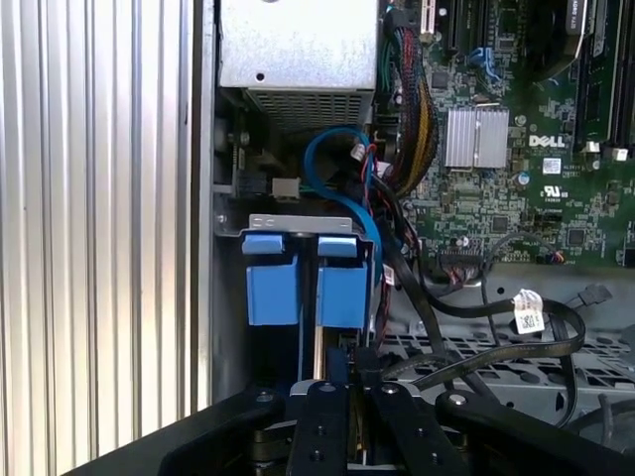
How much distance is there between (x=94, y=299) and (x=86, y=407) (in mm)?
98

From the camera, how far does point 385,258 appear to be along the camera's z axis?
21.5cm

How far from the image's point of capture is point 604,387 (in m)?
0.225

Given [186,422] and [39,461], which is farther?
[39,461]

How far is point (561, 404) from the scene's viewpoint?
223 mm

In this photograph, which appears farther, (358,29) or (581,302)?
(581,302)

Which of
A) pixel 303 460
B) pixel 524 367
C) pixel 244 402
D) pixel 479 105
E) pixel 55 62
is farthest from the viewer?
pixel 55 62

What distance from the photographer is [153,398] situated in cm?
34.4

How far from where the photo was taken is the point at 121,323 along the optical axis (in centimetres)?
33.9

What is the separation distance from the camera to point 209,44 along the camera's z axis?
15.0 centimetres

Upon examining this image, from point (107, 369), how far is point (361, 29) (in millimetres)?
341

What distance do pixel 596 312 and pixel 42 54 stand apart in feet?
1.635

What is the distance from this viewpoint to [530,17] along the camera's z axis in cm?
26.3

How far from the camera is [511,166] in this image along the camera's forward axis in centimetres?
28.7

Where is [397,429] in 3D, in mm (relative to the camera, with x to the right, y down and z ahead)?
(18, 44, 91)

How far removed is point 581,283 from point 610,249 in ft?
0.106

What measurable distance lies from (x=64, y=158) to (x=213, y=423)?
1.056 feet

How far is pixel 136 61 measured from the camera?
0.321 metres

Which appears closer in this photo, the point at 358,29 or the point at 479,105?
the point at 358,29

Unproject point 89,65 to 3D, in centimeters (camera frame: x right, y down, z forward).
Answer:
(-19.0, -14.7, 32.2)

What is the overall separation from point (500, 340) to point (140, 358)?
0.981 ft

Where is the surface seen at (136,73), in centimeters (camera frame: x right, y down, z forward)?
(-15.1, -14.0, 32.2)

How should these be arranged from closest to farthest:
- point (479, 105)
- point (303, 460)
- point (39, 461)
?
1. point (303, 460)
2. point (479, 105)
3. point (39, 461)
